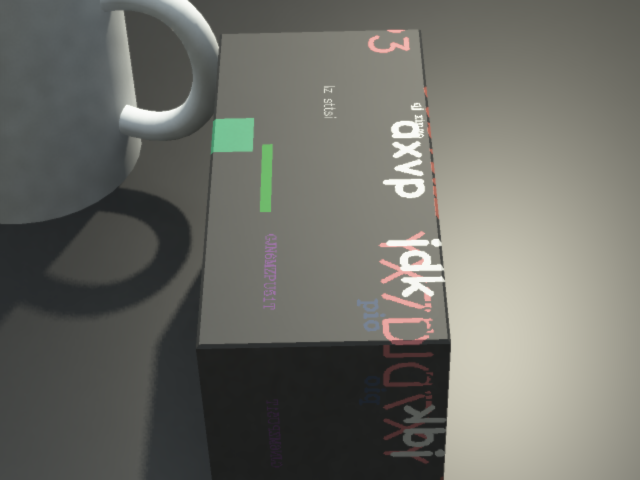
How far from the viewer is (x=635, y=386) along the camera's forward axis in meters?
0.431

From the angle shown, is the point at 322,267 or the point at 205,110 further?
the point at 205,110

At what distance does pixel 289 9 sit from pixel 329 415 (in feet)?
0.826

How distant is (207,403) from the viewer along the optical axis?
1.190 ft

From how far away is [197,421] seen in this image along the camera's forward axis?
0.425 metres

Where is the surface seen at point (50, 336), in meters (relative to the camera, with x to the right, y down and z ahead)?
(-0.083, 0.030, 0.452)

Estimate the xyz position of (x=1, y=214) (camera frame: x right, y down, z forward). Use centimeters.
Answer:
(-10.6, -0.9, 48.7)

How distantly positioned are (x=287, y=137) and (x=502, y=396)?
0.329 feet

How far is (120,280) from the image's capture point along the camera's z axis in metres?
0.469

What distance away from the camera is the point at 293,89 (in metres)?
0.421

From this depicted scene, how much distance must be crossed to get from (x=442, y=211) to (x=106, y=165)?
114 mm

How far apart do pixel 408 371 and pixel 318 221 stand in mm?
49

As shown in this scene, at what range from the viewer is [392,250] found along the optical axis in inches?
14.61

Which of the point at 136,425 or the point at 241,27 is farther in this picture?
the point at 241,27

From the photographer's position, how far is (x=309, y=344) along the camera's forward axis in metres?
0.349

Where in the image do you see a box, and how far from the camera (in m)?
(323,263), 0.368 m

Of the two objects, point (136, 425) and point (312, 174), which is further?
point (136, 425)

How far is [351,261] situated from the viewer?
0.368 metres
